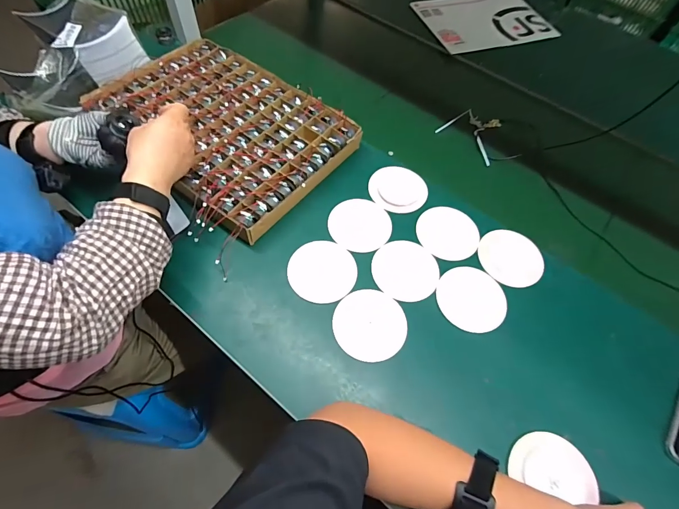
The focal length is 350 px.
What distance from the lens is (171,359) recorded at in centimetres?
65.2

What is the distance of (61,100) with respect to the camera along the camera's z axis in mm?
602

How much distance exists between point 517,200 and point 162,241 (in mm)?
581

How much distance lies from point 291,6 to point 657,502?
4.290 feet

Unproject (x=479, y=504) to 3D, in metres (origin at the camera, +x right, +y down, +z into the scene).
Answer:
(0.129, 0.230, 0.320)

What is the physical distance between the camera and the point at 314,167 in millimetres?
575

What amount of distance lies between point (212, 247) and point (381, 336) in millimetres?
282

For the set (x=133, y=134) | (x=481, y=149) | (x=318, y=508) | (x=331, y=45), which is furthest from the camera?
(x=331, y=45)

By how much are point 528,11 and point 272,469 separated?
121.4cm

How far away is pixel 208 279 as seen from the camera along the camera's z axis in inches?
19.90

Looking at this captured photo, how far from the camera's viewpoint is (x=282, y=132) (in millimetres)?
608

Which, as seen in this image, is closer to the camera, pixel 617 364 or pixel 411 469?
pixel 411 469

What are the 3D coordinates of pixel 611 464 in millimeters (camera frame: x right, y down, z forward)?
(381, 294, 489)

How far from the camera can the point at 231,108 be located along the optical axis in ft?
2.064

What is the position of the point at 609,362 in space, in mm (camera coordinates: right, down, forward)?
(375, 150, 484)

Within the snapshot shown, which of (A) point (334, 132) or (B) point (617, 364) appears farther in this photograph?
(A) point (334, 132)

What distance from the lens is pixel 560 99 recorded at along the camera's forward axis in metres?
1.133

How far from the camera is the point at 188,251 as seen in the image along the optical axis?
1.680 ft

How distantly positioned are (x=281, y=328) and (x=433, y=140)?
47.5 cm

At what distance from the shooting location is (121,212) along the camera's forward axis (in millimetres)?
378

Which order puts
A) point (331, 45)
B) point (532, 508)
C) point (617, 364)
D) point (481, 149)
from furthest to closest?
point (331, 45) → point (481, 149) → point (617, 364) → point (532, 508)

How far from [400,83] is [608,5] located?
68.27 inches
